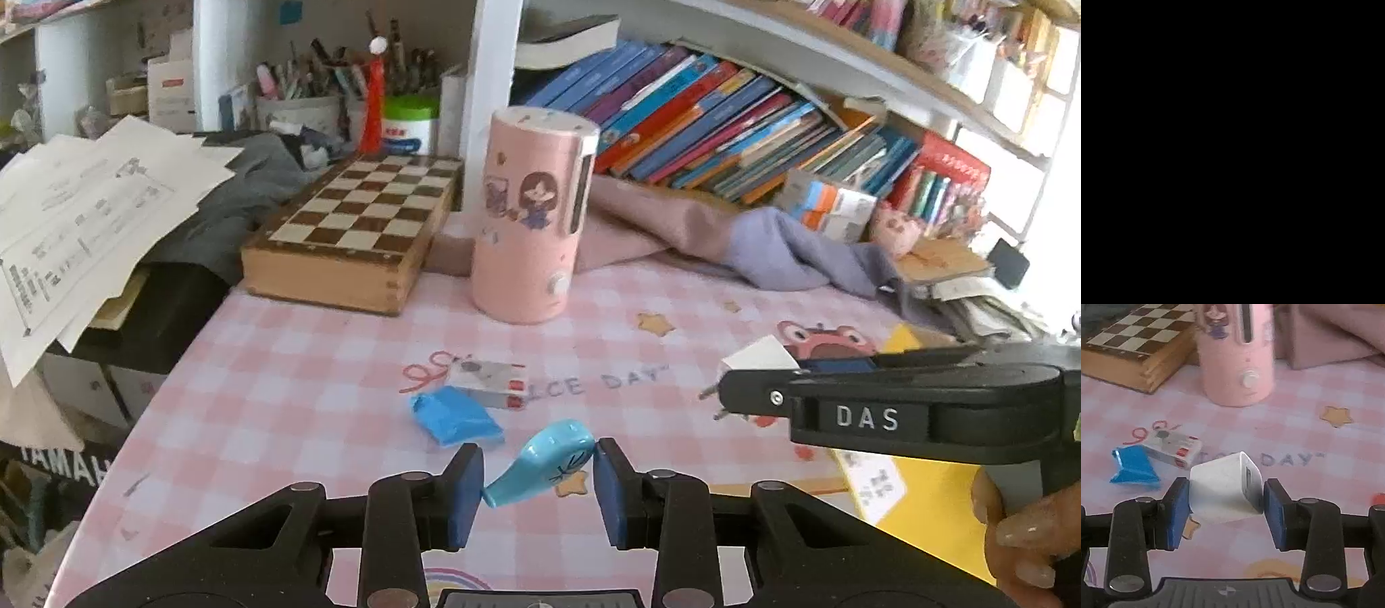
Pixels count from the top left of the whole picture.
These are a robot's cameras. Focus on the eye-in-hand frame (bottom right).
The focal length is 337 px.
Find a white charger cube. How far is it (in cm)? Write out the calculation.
Location: (1226, 493)
Endpoints: (1219, 458), (1233, 520)
Size in pixels = √((1233 − 1219)² + (520 − 458)²) = 64 px
Real size ≈ 2.6 cm
Depth = focal length × real size / size in pixels = 337 × 2.6 / 64 = 13.7 cm
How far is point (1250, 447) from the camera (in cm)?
34.0
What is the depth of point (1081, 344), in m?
0.454
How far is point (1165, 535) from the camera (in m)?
0.093
